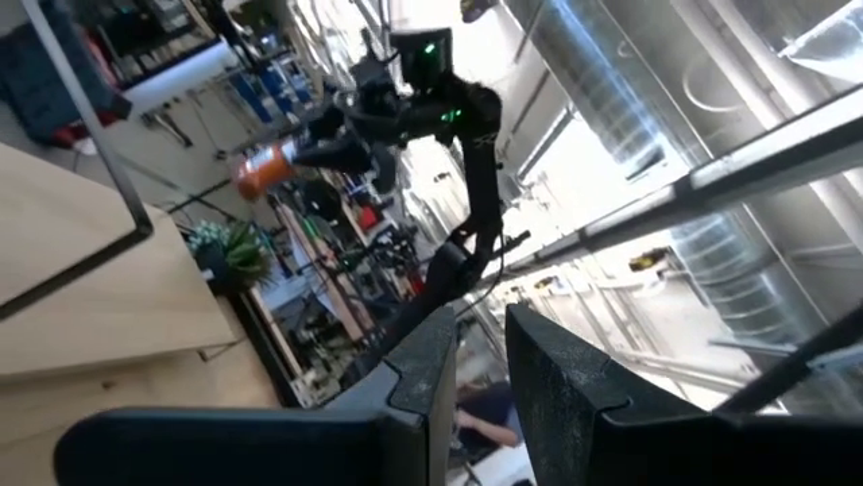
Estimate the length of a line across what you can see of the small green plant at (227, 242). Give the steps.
Real size ≈ 12.9 cm
Endpoints: (199, 225), (270, 268)
Size in pixels = √((270 − 199)² + (268 − 225)²) = 83 px
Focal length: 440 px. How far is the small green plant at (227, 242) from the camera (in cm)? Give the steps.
Distance = focal length × real size / size in pixels = 440 × 12.9 / 83 = 68.4 cm
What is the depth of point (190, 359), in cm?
52.6
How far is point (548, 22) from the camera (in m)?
2.303
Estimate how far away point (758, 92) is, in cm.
156.3
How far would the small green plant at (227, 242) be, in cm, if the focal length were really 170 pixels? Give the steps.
Distance = focal length × real size / size in pixels = 170 × 12.9 / 83 = 26.4 cm
